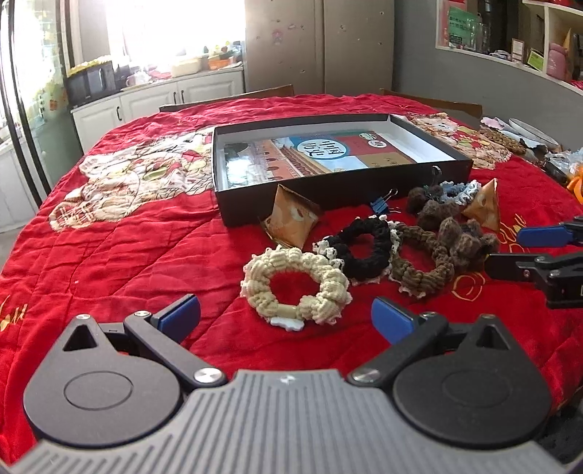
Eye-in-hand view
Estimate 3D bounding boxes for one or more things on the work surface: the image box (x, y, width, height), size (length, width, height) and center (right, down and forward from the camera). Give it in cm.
1. cream scrunchie: [240, 246, 112, 78], [7.1, 4.2, 3.0], [0.3, 3.6, 17.9] cm
2. brown scrunchie: [391, 223, 64, 75], [7.1, 5.4, 2.0], [10.6, 2.1, 20.0] cm

